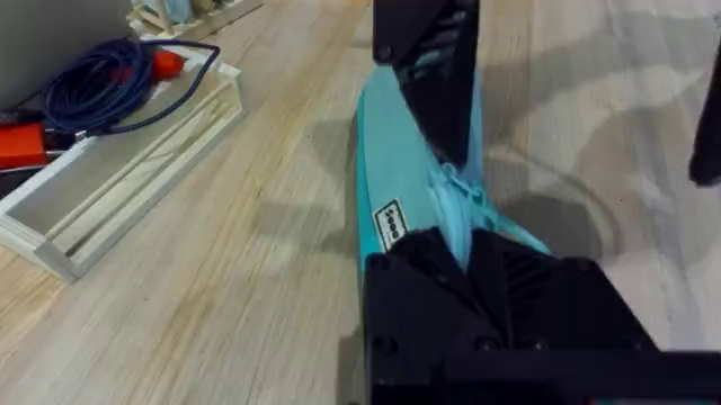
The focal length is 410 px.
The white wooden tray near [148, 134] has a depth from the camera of 29.3 centimeters.
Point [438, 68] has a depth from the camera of 18.0 centimeters.
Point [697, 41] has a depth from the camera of 45.8 centimeters.
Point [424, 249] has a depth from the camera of 17.5 centimeters.
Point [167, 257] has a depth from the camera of 26.5 centimeters.
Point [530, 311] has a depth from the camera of 14.2 centimeters.
